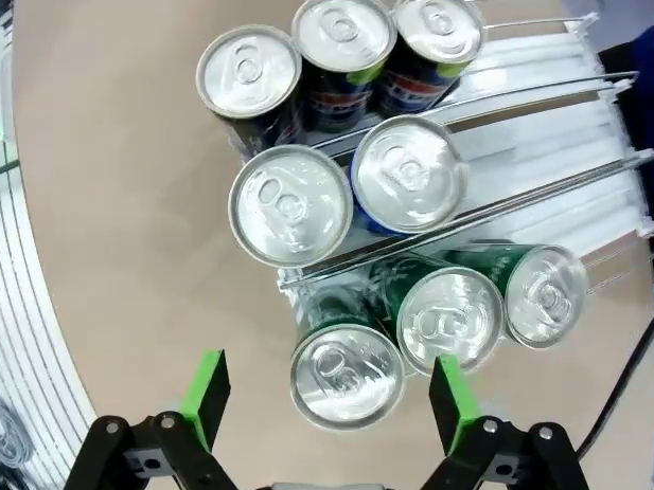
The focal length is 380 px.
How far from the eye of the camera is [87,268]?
0.964 ft

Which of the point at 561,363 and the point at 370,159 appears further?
the point at 561,363

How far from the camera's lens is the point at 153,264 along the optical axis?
296 millimetres

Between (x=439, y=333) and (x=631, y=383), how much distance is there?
348 mm

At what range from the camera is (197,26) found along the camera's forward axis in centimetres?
29.3

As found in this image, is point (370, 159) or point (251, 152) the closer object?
point (370, 159)

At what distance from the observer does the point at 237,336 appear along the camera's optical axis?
0.978 ft

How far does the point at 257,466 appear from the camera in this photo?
0.984ft

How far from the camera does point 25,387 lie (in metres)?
0.39

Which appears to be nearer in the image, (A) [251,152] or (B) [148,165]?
(A) [251,152]

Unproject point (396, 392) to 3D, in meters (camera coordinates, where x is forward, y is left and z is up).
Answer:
(0.159, -0.031, -0.065)

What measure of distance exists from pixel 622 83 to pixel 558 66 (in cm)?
7.4

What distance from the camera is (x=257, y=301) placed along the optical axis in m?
0.30

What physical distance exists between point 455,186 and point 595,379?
0.31m

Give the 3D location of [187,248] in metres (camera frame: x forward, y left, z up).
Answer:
(0.296, 0.113, -0.002)

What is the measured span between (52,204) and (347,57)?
0.30m

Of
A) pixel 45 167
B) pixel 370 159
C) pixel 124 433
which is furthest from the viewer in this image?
pixel 45 167

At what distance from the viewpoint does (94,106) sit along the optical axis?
0.958ft

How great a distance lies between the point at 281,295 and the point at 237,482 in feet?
0.61

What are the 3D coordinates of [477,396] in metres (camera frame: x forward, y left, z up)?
(0.304, -0.134, -0.134)

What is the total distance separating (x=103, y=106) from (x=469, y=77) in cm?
32.8

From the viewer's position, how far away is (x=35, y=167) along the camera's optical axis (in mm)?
291

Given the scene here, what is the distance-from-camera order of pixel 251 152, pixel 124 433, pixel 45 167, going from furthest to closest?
pixel 45 167 → pixel 251 152 → pixel 124 433
